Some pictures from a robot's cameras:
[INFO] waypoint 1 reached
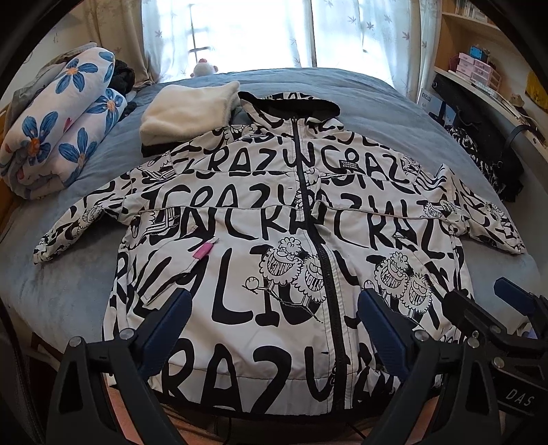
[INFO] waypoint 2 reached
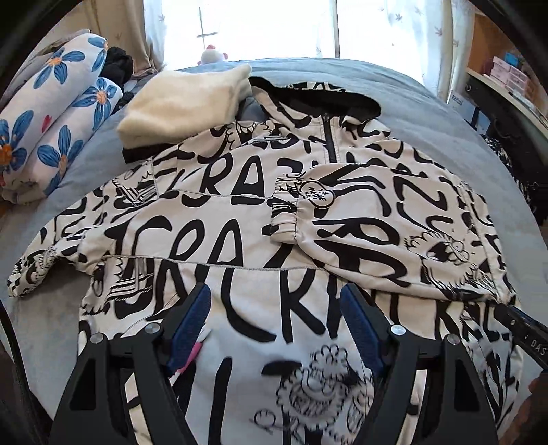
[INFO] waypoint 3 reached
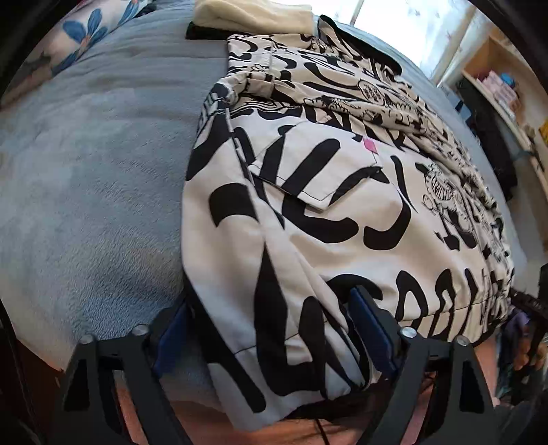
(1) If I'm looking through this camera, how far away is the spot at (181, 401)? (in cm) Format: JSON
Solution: {"result_cm": 8.1}
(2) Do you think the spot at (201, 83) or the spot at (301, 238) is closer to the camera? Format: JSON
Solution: {"result": "spot at (301, 238)"}
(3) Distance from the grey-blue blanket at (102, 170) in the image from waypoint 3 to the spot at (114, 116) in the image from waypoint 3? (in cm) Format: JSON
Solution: {"result_cm": 8.1}
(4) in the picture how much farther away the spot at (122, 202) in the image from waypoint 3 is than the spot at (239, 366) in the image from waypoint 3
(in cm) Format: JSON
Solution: {"result_cm": 3.5}
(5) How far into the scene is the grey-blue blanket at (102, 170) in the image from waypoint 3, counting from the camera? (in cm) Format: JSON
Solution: {"result_cm": 12.0}
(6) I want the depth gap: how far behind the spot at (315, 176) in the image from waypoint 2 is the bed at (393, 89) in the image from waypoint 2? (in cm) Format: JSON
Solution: {"result_cm": 26.5}
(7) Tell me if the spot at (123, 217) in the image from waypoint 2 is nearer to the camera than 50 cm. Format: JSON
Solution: {"result": true}
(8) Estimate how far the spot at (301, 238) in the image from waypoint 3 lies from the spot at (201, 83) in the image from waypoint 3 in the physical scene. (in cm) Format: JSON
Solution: {"result_cm": 22.3}
